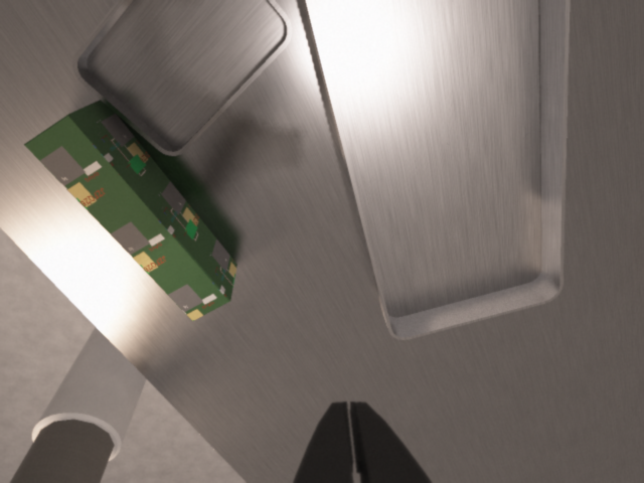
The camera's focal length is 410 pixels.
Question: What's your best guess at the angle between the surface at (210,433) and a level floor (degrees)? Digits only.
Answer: 0

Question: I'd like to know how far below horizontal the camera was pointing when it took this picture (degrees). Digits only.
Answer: 61

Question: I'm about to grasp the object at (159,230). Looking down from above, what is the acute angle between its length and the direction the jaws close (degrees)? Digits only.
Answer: 60

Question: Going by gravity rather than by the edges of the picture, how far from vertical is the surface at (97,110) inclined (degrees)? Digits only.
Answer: 0

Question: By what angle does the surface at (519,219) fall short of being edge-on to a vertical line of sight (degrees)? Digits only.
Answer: 90

